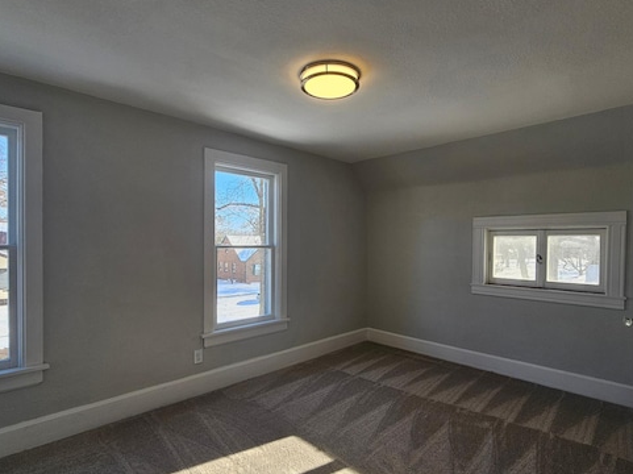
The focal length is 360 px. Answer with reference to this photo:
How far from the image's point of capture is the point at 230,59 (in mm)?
2076

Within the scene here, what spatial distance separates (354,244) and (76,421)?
329 cm

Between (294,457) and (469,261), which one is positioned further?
(469,261)

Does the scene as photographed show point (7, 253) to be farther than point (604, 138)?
No

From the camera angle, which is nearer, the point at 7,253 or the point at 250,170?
the point at 7,253

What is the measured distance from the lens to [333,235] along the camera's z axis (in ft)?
14.5

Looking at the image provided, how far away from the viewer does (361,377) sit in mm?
3553

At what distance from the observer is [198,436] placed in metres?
2.51

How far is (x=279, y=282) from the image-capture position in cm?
383

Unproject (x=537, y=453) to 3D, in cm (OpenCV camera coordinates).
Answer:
(142, 139, 223)

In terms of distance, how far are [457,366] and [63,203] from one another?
12.6 feet

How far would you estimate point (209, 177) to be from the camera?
326 centimetres

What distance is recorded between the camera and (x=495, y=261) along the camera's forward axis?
3.81 meters

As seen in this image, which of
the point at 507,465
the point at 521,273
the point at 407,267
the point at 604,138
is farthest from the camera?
the point at 407,267

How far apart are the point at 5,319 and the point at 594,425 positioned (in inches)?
163

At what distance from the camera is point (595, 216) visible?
3.06 m

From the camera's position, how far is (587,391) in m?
3.04

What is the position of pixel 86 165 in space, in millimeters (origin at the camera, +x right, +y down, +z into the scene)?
(-1622, -504, 2629)

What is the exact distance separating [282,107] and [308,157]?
53.8 inches

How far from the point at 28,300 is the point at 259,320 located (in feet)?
6.18

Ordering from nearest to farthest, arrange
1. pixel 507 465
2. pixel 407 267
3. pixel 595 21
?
pixel 595 21 < pixel 507 465 < pixel 407 267

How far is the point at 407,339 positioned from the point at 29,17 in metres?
4.29

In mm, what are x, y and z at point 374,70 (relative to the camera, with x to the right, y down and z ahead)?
(349, -986, 2143)
